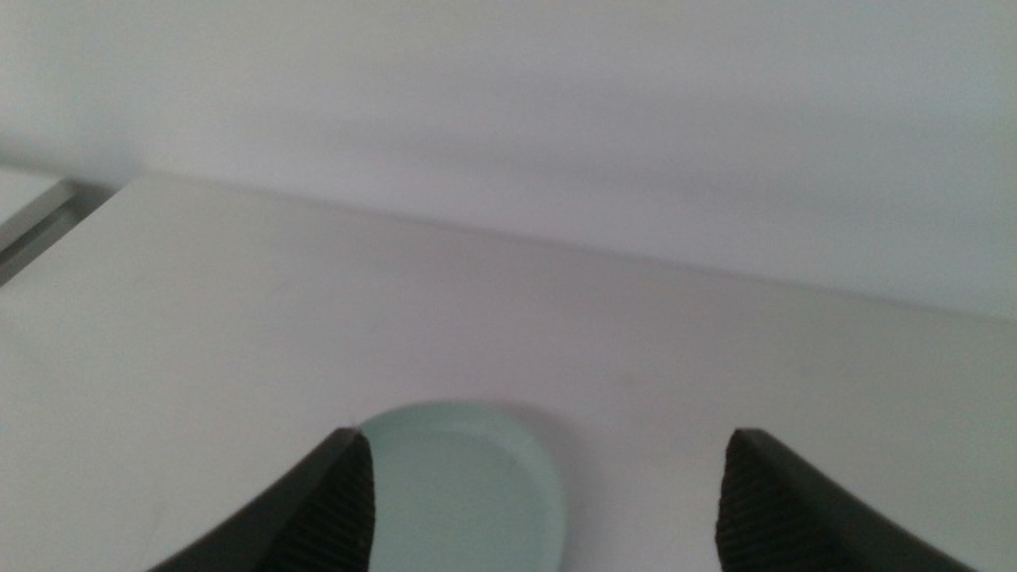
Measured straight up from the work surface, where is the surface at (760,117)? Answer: ~5.8 inches
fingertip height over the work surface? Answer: ~13.1 inches
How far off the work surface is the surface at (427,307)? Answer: ~0.0 inches
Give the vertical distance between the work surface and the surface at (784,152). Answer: ~4.7 inches
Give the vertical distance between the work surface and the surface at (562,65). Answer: ~7.1 inches
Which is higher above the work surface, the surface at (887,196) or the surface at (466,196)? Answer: the surface at (887,196)
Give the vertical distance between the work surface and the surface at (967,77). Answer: ~7.2 inches
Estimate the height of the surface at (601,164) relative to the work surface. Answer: ~3.7 inches
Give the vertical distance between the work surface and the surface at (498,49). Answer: ~7.5 inches
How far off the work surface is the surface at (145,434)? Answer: ~0.0 inches
